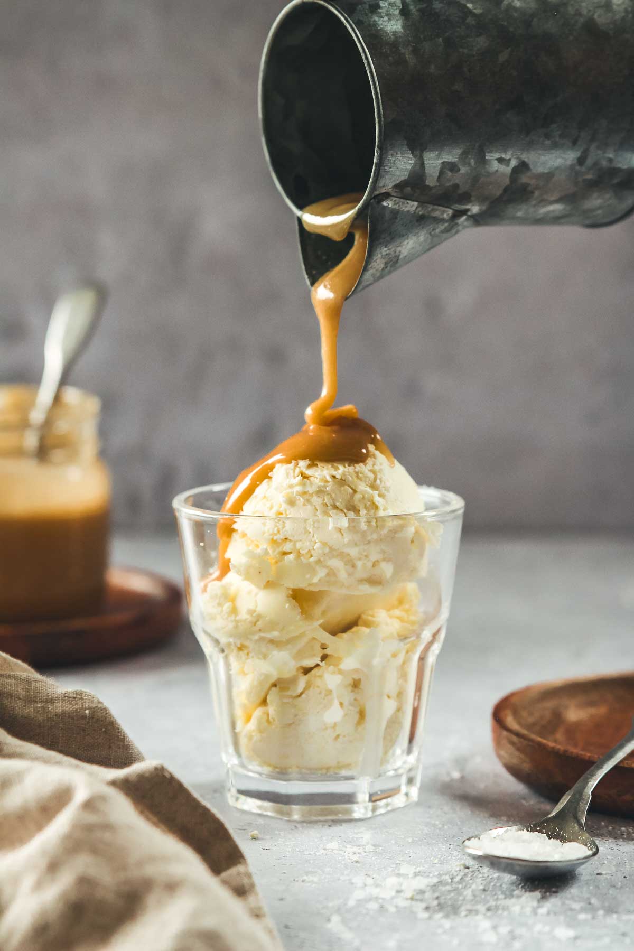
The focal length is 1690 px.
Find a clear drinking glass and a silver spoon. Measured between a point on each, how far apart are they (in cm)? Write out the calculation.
Clear drinking glass: pixel (321, 648), depth ~ 44.0 cm
Silver spoon: pixel (62, 353), depth ~ 65.9 cm
Gap across the image ~ 13.7 cm
Depth gap = 65.9 - 44.0 = 21.9 cm
Straight-line distance = sqrt(gap across the image**2 + depth gap**2) = sqrt(13.7**2 + 21.9**2) = 25.8 cm
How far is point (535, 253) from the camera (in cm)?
84.2
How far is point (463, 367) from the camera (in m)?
0.861
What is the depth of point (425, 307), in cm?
85.5
